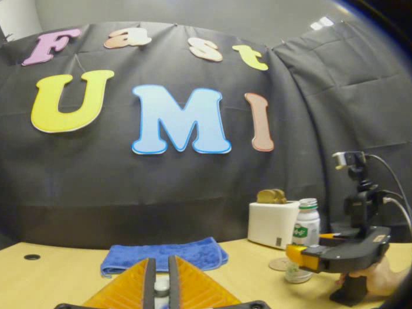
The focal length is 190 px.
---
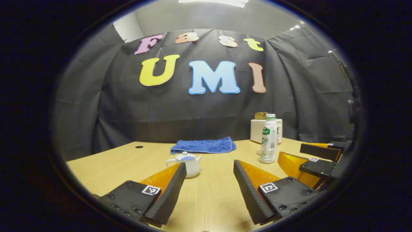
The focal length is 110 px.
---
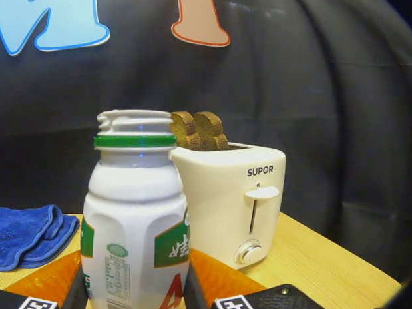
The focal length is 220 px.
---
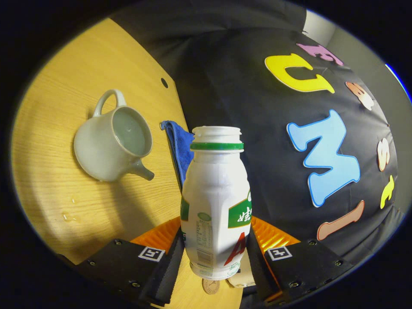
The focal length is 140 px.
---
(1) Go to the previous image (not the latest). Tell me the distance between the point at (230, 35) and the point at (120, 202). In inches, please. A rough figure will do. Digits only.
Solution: 20
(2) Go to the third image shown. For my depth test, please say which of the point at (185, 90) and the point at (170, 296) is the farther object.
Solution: point at (185, 90)
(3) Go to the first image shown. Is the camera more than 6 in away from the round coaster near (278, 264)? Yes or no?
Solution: yes
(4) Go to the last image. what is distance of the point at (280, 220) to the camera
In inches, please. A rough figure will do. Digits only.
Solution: 15
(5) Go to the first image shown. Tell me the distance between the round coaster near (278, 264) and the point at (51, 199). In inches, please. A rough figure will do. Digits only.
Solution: 29
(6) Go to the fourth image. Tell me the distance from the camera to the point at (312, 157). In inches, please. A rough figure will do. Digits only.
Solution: 14
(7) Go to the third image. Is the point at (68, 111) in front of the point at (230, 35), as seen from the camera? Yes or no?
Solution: yes
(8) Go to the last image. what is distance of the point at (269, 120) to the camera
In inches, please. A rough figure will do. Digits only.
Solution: 17
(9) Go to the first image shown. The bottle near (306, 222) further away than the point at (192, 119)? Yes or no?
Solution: no
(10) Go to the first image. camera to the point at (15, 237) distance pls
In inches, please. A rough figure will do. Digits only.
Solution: 14
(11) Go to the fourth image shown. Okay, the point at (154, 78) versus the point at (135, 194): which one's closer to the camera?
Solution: point at (135, 194)
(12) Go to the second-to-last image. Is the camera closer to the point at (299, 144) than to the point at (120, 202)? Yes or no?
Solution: no
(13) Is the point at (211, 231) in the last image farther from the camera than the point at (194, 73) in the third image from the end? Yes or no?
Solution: no
